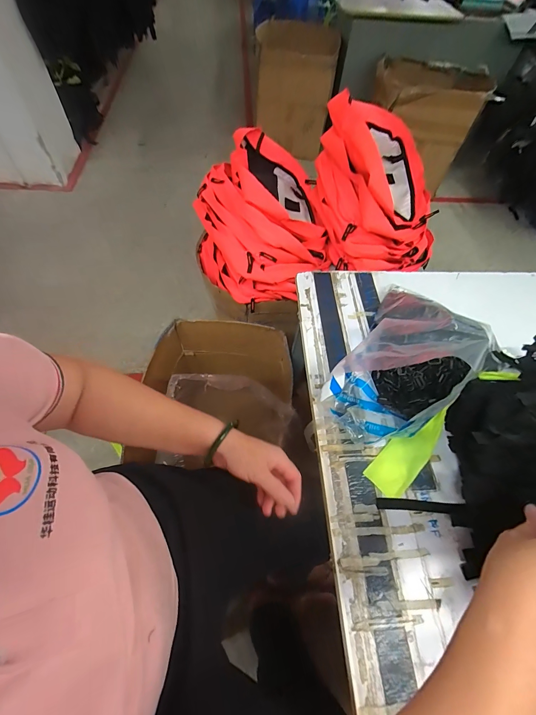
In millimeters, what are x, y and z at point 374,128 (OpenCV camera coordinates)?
(310, -667, 899)

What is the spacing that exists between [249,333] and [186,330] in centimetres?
21.3

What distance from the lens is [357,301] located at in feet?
2.149

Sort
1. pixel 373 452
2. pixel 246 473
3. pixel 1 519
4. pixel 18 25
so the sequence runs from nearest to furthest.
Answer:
pixel 1 519 < pixel 246 473 < pixel 373 452 < pixel 18 25

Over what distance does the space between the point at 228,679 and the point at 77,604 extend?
12.69 inches

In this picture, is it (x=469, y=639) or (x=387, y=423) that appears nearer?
(x=469, y=639)

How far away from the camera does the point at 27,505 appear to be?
0.209 meters

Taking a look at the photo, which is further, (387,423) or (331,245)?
(331,245)

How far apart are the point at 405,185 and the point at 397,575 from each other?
37.27 inches

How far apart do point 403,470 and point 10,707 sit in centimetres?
45.7

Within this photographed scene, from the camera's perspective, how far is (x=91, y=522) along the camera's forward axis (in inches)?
9.83

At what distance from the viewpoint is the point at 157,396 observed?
0.394 m

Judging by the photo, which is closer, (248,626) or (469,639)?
(469,639)

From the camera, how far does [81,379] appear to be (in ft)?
1.169

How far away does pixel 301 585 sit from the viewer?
0.822 meters

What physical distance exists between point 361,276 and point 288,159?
1.856 ft

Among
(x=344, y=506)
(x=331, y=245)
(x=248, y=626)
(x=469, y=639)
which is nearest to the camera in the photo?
(x=469, y=639)

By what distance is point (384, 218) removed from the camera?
0.797m

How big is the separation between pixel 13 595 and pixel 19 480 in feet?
0.214

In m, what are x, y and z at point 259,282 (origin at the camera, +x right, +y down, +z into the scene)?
(-0.023, -0.211, 0.871)

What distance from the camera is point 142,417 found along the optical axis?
0.379 m

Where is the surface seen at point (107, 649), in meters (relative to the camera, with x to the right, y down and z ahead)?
(-0.112, 0.203, 0.215)

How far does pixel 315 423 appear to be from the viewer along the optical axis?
1.643 ft
